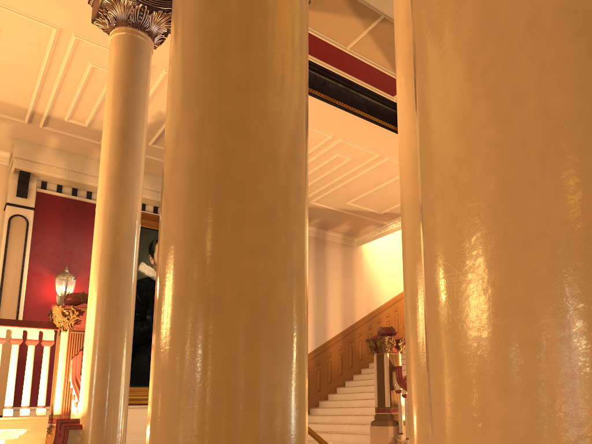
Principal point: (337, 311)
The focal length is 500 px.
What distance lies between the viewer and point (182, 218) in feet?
3.51

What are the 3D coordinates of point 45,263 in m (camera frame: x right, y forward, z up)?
(-4.69, 8.10, 0.78)

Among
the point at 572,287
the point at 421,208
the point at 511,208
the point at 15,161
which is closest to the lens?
the point at 572,287

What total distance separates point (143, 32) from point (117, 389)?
10.2 ft

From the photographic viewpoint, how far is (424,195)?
533 mm

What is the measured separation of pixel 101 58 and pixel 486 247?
7041mm

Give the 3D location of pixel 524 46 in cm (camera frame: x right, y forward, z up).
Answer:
(16, 43, 22)

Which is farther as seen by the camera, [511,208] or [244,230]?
[244,230]

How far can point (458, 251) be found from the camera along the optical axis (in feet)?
1.50

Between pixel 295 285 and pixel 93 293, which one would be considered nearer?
pixel 295 285

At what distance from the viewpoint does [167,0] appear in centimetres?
448

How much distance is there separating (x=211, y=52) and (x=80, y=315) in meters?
4.42

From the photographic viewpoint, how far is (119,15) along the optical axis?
4357 mm

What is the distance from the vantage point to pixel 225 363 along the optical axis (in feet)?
3.26

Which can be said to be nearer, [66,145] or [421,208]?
[421,208]

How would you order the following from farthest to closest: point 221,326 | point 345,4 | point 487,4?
point 345,4 > point 221,326 > point 487,4

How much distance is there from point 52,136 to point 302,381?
8.40 meters

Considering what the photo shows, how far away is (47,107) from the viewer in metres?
6.98

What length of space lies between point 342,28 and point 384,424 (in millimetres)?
5067

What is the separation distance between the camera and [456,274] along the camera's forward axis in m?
0.46

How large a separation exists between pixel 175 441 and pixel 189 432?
0.04 m

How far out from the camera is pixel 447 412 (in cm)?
46

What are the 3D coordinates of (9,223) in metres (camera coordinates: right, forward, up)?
(-5.05, 7.76, 1.36)
